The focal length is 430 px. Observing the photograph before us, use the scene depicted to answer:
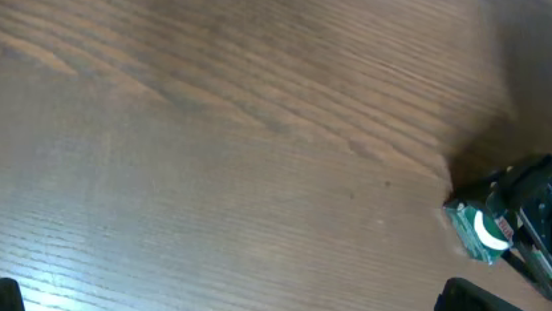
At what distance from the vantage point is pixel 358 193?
405 millimetres

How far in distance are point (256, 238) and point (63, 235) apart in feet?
0.518

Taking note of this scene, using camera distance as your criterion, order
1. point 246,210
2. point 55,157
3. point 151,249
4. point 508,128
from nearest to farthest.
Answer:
point 55,157, point 151,249, point 246,210, point 508,128

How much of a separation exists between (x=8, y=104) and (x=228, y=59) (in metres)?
0.180

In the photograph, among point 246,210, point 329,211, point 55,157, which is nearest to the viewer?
point 55,157

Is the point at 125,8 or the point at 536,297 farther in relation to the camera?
the point at 536,297

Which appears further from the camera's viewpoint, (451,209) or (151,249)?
(451,209)

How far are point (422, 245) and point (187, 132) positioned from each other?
24.6 centimetres

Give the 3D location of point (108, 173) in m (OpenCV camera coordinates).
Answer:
(-0.135, 0.014, 0.332)

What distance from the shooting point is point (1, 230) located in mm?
305

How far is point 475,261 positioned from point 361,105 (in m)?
0.193

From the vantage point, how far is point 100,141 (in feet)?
1.084

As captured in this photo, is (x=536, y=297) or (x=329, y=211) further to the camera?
(x=536, y=297)

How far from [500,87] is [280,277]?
0.964 ft

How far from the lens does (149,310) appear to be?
0.341m

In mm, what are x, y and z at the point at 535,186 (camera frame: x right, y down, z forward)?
(192, 23, 345)

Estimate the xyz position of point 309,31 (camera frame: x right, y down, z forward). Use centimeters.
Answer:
(2.9, -11.2, 39.3)

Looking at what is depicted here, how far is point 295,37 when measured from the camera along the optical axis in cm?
38.8

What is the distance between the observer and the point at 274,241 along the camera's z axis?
37.7 cm

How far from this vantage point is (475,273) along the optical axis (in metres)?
0.446

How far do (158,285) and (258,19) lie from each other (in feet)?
0.789

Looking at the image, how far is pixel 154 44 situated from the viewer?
34.6 cm

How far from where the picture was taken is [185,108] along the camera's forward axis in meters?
0.354
